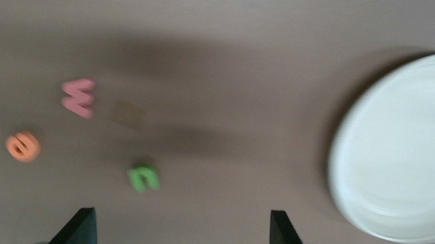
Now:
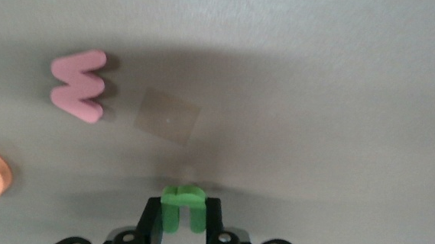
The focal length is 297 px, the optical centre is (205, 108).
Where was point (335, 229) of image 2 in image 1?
[228, 181]
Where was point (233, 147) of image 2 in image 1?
[166, 132]
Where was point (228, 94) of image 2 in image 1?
[163, 103]
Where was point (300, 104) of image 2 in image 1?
[203, 109]
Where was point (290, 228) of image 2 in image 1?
[202, 180]
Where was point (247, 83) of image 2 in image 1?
[173, 97]
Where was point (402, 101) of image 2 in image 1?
[262, 108]
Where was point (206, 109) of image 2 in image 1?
[151, 111]
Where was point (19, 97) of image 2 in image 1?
[44, 102]
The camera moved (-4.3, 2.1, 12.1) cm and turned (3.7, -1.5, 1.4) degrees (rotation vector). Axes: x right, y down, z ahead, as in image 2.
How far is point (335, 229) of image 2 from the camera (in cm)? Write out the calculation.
Match in image 1: (228, 181)
Lens distortion: small
Corrected for the turn = (228, 181) rotated by (-3.7, 1.5, -1.4) degrees = (238, 201)
Shift in x = 238 - 335 = -97 px
Pixels from centre = 238 - 205 = 33 px
Depth = (focal length · move right - pixels from centre · move ahead) / shift = (297 · (-4.3) - 33 · 12.1) / (-97) = (-1277.1 - 399.3) / (-97) = -1676.4 / (-97) = 17.3 cm
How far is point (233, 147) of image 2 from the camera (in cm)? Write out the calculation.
Match in image 1: (166, 132)
Lens distortion: small
Corrected for the turn = (166, 132) rotated by (-3.7, 1.5, -1.4) degrees = (174, 152)
Shift in x = 174 - 233 = -59 px
Pixels from centre = 174 - 205 = -31 px
Depth = (focal length · move right - pixels from centre · move ahead) / shift = (297 · (-4.3) - (-31) · 12.1) / (-59) = (-1277.1 - (-375.1)) / (-59) = -902 / (-59) = 15.3 cm
